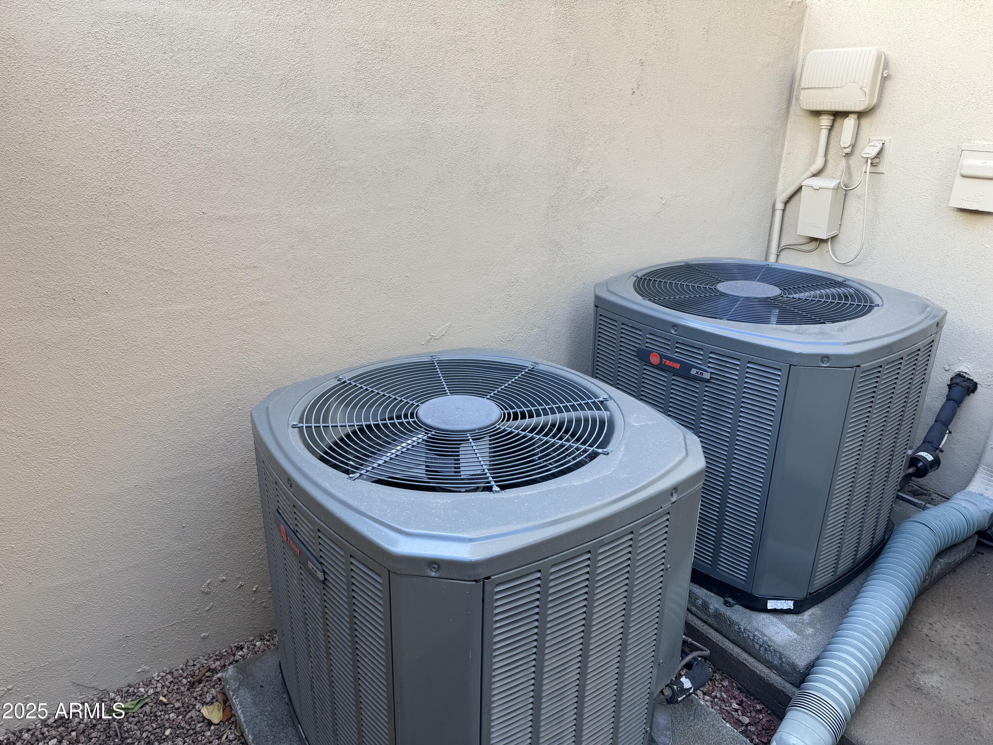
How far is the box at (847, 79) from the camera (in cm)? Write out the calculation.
Edge pixels: (800, 79), (881, 79)
True size: about 27.1 cm
Size in pixels = 881 - 800 = 81 px
Focal length: about 690 px
Depth = focal length * true size / size in pixels = 690 * 27.1 / 81 = 230.9 cm
